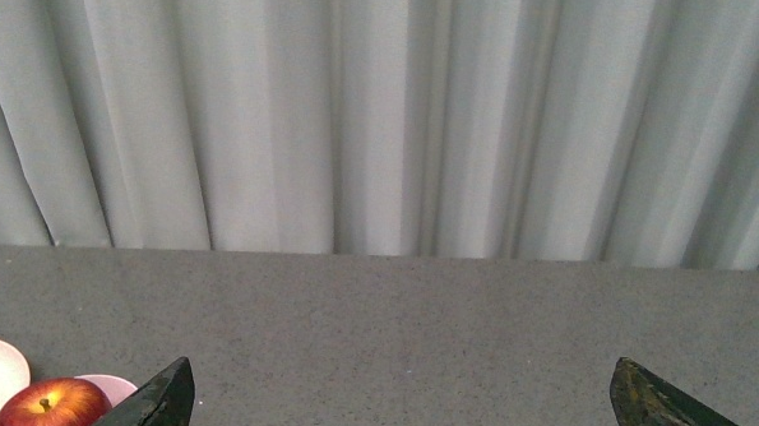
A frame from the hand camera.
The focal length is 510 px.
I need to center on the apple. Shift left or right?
left

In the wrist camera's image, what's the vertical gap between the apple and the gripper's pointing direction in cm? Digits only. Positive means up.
-20.0

